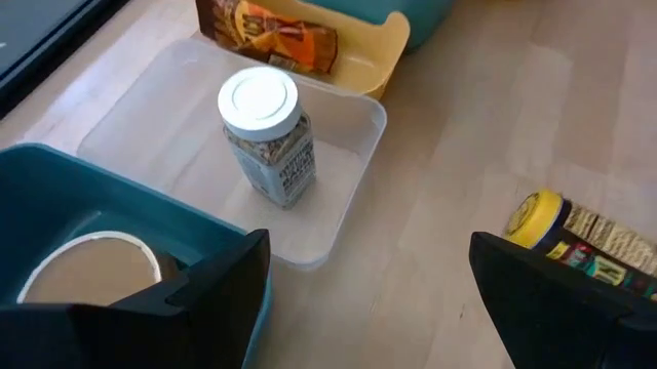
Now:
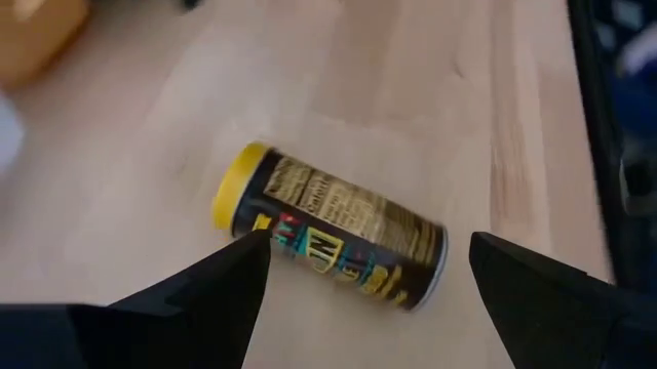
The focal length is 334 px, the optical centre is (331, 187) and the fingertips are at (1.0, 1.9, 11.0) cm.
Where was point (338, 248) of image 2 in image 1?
[621, 275]
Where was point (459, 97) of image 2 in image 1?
out of view
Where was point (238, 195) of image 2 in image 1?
[546, 228]
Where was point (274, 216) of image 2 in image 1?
[571, 245]
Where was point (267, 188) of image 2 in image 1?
[565, 224]
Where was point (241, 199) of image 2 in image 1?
[548, 231]
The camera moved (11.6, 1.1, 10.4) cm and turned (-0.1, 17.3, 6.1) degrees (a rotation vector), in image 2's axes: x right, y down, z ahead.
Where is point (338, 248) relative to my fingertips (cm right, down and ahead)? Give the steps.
Same point in image 1: (621, 275)
Lens distortion: small
Corrected for the turn = (621, 275) rotated by (0.1, -17.3, -6.1) degrees = (483, 238)
Parallax in x = 483 - 338 = 145 px
Pixels from centre = 483 - 331 = 152 px
Depth = (focal length * move right - pixels from centre * move ahead) / parallax = (334 * 11.6 - 152 * 10.4) / 145 = (3874.4 - 1580.8) / 145 = 2293.6 / 145 = 15.8 cm
Right of the camera = (x - centre x) * depth / focal length = (338 - 331) * 15.8 / 334 = 0.3 cm
Down from the camera = (y - centre y) * depth / focal length = (248 - 187) * 15.8 / 334 = 2.9 cm
Offset = (right, down, depth) - fingertips = (0.3, 2.9, 15.8) - (1.0, 1.9, 11.0) = (-0.7, 1.0, 4.8) cm
Would the fingertips close on that exact spot? no
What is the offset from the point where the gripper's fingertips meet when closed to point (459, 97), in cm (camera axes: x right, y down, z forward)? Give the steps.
Same point in image 1: out of view, so can't triangulate
Depth ~ 27.4 cm
Right of the camera ~ 10.6 cm
Down from the camera ~ -7.5 cm
Offset = (right, down, depth) - fingertips = (10.6, -7.5, 27.4) - (1.0, 1.9, 11.0) = (9.6, -9.4, 16.4) cm
Would the fingertips close on that exact spot? no
